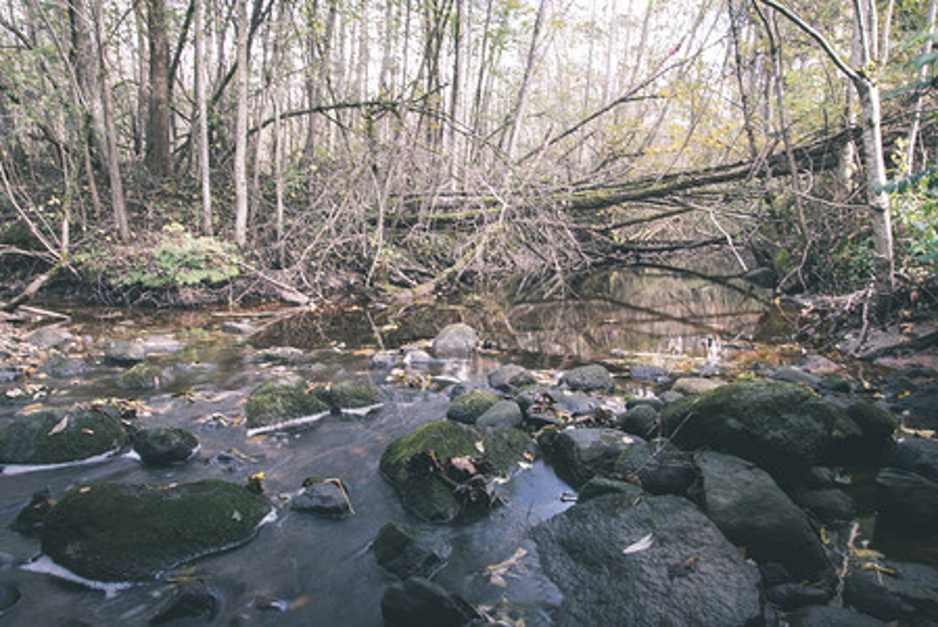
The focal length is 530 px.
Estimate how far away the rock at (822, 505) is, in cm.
317.8
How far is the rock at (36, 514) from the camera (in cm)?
292.2
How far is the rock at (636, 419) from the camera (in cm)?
422.3
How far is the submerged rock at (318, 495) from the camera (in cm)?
323.6
